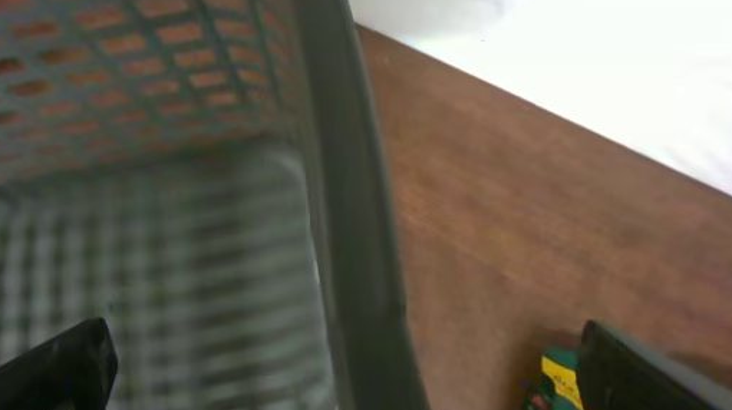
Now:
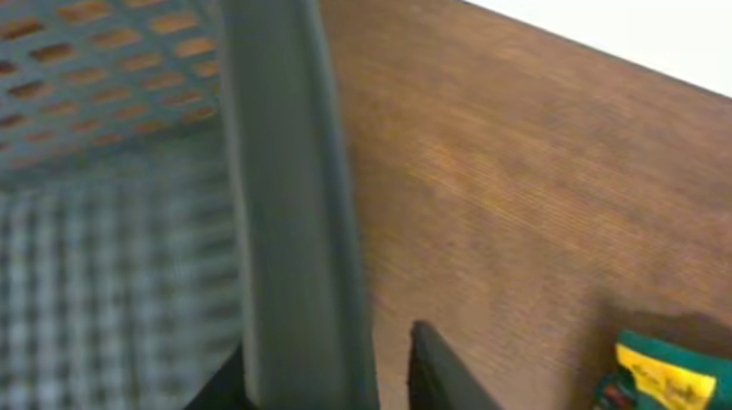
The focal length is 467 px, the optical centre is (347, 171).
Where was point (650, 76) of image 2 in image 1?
[581, 135]
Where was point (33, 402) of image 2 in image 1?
hidden
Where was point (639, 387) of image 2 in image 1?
[556, 392]
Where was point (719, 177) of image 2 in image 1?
[632, 221]
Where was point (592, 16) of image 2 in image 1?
[534, 81]
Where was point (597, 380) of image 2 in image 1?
[526, 390]
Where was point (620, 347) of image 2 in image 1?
[545, 361]
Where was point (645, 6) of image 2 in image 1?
[574, 78]
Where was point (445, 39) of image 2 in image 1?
[414, 90]
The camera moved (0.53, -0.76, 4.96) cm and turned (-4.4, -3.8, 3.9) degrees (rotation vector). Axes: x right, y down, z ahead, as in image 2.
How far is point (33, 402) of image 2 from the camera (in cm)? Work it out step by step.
In image 1: hidden, so can't triangulate
Estimated depth: about 34.5 cm
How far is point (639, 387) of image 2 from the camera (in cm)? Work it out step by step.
In image 1: (556, 392)
Lens distortion: small
Without the rotation = (556, 392) rotated by (4.4, 3.8, -3.9) degrees = (600, 340)
Disparity in y = 340 - 387 = -47 px
Pixels from centre = 340 - 171 = 169 px
Depth = (focal length * move down - pixels from centre * move ahead) / disparity = (467 * (-0.76) - 169 * 4.96) / (-47) = (-354.92 - 838.24) / (-47) = -1193.16 / (-47) = 25.4 cm
